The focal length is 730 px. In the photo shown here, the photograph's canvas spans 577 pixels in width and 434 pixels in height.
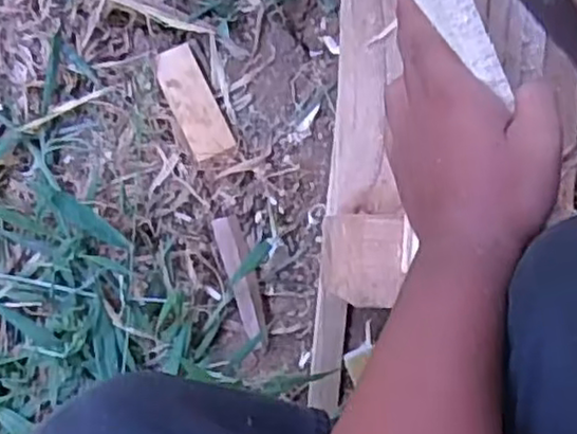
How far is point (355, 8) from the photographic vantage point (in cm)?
59.6

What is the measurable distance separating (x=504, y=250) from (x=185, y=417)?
181 mm

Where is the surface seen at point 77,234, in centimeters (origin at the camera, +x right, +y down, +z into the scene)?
(-16.6, 1.4, 56.8)

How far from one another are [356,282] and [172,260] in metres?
0.179

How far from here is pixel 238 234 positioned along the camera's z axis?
60.3 centimetres

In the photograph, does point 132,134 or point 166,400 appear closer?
point 166,400

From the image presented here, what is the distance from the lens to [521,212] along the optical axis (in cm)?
37.8

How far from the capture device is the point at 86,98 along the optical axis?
581mm

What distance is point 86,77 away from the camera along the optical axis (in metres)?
0.580

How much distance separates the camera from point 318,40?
0.626m

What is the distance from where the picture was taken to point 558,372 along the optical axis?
0.311 m

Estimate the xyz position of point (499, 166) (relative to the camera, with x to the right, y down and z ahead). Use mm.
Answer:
(110, -26, 385)

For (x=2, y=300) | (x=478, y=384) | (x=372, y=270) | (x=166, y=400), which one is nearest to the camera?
(x=478, y=384)

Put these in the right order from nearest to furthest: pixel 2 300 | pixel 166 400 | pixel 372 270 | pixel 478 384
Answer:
1. pixel 478 384
2. pixel 166 400
3. pixel 372 270
4. pixel 2 300

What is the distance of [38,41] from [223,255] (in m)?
0.223

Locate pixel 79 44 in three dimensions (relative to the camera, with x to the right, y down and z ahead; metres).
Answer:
(-0.165, -0.135, 0.576)

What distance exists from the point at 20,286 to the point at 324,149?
0.896ft

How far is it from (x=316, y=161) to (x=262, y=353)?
0.169 metres

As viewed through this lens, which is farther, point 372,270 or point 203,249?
point 203,249

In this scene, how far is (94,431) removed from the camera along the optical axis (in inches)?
13.37

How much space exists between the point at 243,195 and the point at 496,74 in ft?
0.848

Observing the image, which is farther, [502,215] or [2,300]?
[2,300]

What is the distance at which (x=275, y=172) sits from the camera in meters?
0.615
